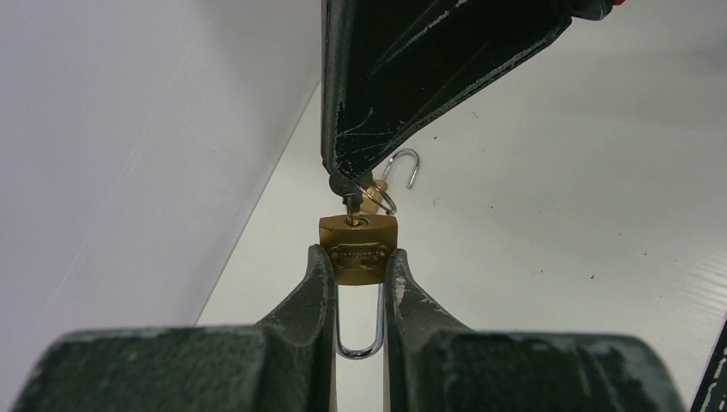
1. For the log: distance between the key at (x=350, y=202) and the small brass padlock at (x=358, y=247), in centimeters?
roughly 1.7cm
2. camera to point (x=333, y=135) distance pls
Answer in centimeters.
roughly 11.4cm
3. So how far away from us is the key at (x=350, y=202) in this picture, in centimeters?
roughly 13.8cm
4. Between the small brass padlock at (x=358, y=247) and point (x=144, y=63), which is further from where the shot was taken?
point (x=144, y=63)
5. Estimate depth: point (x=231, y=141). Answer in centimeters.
roughly 72.8cm
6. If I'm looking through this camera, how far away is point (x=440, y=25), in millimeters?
roughly 99mm
